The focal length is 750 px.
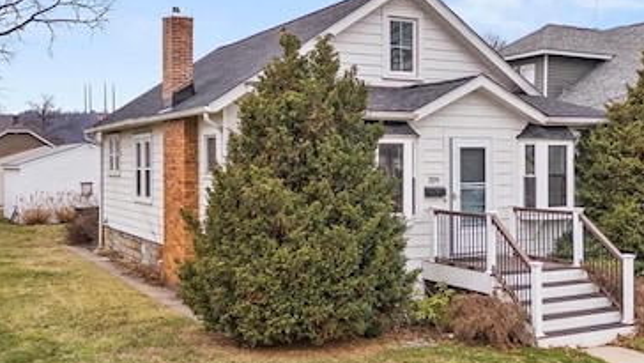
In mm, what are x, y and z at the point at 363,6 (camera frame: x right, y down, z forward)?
(733, -3064, 13045)

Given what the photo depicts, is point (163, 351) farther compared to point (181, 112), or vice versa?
point (181, 112)

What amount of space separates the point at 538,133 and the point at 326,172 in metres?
5.03

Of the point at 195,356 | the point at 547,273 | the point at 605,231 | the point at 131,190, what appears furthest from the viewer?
the point at 131,190

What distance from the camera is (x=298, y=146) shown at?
9.53 metres

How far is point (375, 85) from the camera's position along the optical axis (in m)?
13.5

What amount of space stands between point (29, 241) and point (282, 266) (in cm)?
1667

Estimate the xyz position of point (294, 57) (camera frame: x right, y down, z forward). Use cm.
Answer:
(-35, -161, 977)

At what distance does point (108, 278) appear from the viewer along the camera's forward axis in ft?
51.9

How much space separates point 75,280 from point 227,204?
7.42 meters

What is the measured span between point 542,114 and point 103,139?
40.3 feet

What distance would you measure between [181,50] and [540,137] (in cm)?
715

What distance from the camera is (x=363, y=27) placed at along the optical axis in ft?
43.8

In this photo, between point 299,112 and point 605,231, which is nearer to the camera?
point 299,112

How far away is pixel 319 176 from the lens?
951cm

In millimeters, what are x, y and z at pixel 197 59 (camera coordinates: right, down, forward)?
(-3499, -3460, 21582)

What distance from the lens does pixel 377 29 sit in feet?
44.2

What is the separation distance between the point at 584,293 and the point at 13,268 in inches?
505

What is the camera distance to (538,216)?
41.4 ft

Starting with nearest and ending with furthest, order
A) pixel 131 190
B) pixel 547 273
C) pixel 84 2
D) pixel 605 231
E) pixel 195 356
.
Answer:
pixel 195 356 → pixel 547 273 → pixel 605 231 → pixel 131 190 → pixel 84 2

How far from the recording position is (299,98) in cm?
948

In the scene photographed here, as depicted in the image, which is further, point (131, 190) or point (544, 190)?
point (131, 190)

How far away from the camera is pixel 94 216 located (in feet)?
74.2
